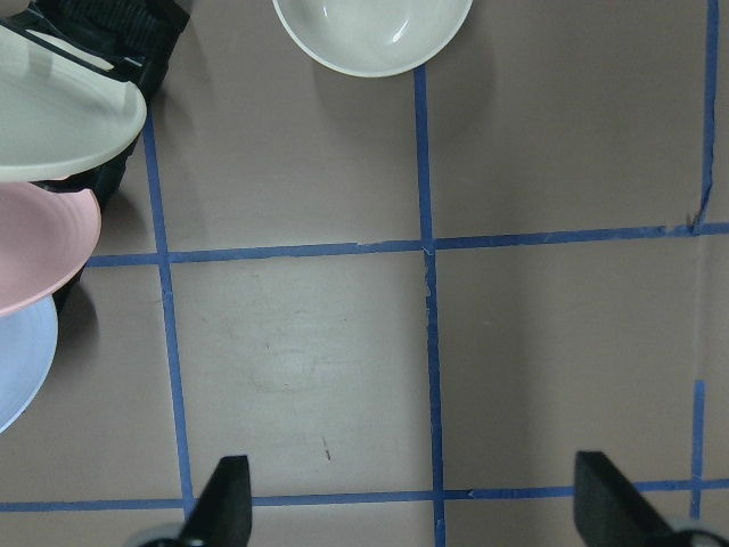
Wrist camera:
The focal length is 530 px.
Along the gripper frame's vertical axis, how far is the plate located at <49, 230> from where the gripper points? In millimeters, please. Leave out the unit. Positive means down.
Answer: -63
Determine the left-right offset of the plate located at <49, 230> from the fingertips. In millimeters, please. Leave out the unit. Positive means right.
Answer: -277
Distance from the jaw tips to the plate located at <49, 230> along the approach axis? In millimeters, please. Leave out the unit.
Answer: 282
